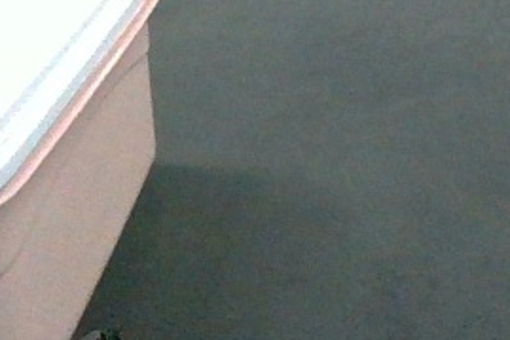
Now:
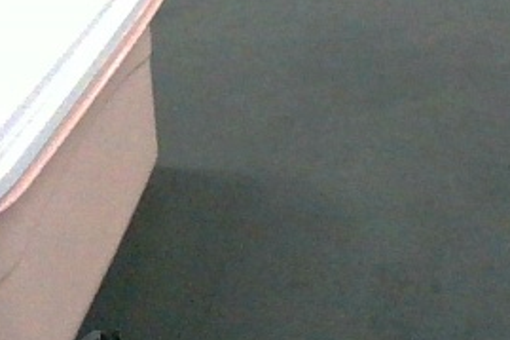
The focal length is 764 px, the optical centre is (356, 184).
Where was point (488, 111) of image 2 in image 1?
[485, 108]
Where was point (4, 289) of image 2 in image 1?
[3, 284]
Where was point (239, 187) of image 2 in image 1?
[237, 183]
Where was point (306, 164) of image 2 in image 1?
[304, 161]
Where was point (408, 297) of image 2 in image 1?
[405, 292]
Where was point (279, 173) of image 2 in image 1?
[277, 170]
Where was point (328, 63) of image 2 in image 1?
[326, 61]
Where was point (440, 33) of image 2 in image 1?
[438, 30]
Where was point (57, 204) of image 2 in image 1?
[55, 199]
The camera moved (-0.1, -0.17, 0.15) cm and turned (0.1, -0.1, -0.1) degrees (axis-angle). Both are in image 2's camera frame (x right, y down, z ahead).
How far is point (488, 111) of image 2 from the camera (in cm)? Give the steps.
Match in image 1: (485, 108)
Lens distortion: small
Without the rotation = (485, 108) rotated by (-0.1, 0.1, 0.1) degrees = (486, 110)
Shift in x = 486 - 488 = -2 px, too small to triangulate
Depth by eye ≈ 66.2 cm
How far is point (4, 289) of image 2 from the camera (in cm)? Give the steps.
Match in image 1: (3, 284)
Lens distortion: small
Without the rotation = (3, 284) rotated by (-0.1, 0.1, 0.1) degrees = (4, 285)
Shift in y = 285 - 289 = -4 px, too small to triangulate
Depth by eye ≈ 30.1 cm
